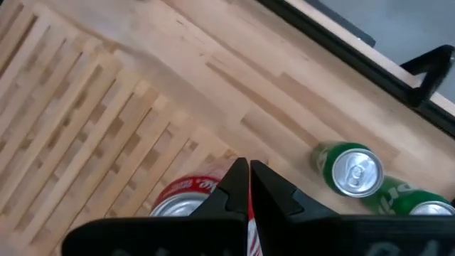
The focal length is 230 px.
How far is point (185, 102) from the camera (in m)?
0.413
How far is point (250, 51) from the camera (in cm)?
39.6
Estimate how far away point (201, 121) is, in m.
0.408
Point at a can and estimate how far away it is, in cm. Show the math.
Position in the image: (348, 166)
Endpoints: (347, 142), (347, 195)
Size in pixels = 195 - 142 = 53 px
Physical size ≈ 6.1 cm
Depth = focal length * physical size / size in pixels = 230 * 6.1 / 53 = 26.5 cm
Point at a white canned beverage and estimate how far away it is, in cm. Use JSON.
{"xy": [188, 190], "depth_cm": 13.0}
